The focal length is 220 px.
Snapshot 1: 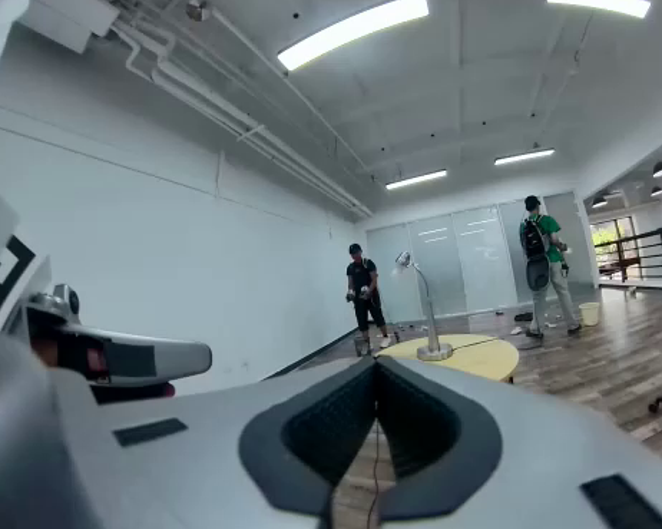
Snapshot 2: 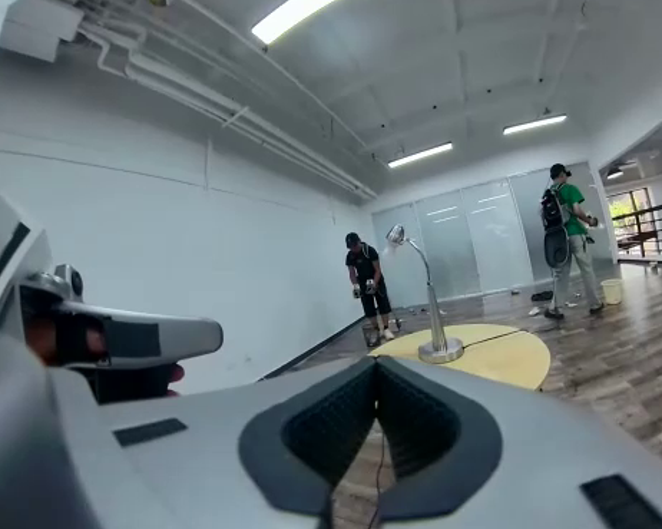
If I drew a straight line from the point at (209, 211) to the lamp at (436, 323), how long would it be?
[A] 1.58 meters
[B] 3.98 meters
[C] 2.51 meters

C

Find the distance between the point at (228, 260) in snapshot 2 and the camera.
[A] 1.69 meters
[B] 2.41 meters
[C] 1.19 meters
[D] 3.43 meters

B

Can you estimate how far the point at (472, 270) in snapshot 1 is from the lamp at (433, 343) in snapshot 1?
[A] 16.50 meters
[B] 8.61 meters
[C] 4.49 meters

C

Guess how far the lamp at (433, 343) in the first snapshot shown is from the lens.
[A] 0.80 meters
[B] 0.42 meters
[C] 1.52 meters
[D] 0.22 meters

A

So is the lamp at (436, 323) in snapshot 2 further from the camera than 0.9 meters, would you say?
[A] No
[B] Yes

A

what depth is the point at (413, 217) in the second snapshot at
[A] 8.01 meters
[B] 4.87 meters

B

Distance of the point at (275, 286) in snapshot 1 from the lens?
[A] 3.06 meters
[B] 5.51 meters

A

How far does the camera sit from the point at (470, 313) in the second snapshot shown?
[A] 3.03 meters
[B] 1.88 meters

A

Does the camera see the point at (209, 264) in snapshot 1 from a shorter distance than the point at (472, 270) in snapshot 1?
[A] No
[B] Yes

B

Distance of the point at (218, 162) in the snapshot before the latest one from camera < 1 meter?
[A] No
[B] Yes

A

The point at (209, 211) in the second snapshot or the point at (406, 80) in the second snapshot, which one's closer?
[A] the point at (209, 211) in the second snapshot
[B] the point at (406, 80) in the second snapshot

A

